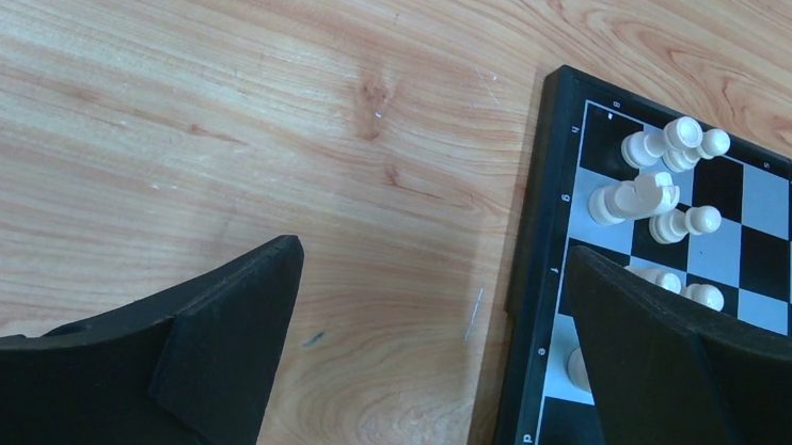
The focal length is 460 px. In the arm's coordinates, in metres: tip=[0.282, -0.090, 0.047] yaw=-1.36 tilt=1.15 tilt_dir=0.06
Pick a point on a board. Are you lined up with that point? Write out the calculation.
Board: at (786, 259)
Spot straight below the gripper: (402, 264)
Gap right in the picture ≈ 0.193 m
Gap up in the picture ≈ 0.010 m
Picture right, in the arm's axes = (cos(yaw), sin(yaw)) = (cos(-1.36), sin(-1.36)) = (0.209, -0.978)
Picture up, in the arm's axes = (-sin(yaw), cos(yaw)) = (0.978, 0.209)
Move = gap right × picture right + gap up × picture up = 0.193 × (0.209, -0.978) + 0.010 × (0.978, 0.209) = (0.050, -0.187) m
Target = tip + move = (0.282, -0.090) + (0.050, -0.187) = (0.332, -0.277) m
Distance to move = √(0.050² + (-0.187)²) = 0.194 m
Lined up (within 0.02 m)? 0.194 ≥ 0.02, so no
